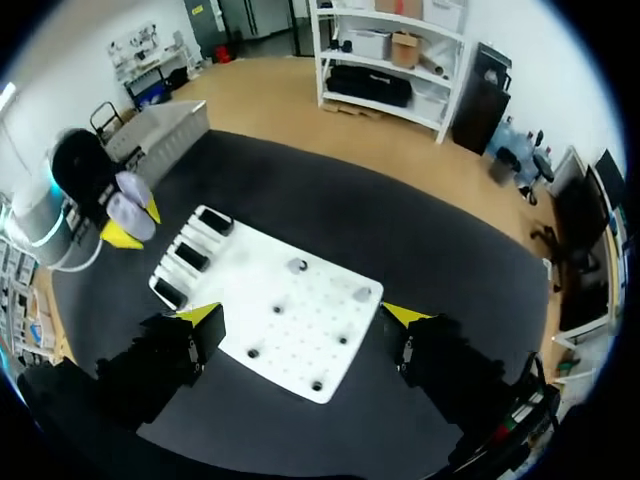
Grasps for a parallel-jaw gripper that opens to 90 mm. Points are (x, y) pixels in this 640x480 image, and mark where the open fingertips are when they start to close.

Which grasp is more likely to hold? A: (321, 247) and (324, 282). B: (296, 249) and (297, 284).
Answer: B

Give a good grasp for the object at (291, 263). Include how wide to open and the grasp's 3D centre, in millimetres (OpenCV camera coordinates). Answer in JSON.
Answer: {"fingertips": [[298, 254], [299, 277]], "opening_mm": 29, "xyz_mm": [-11, 39, 250]}

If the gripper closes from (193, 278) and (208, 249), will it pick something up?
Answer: Yes

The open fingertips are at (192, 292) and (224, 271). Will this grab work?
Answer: No

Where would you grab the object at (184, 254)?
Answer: [[189, 273], [205, 248]]

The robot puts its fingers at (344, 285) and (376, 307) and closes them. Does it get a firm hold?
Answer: Yes

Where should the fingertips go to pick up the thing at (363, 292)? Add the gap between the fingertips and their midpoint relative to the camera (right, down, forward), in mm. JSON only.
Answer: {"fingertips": [[349, 285], [373, 305]], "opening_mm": 37, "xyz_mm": [61, 71, 229]}

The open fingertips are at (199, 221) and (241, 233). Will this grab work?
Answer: Yes

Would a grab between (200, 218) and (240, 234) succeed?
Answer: Yes

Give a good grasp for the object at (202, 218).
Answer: [[211, 239], [226, 213]]

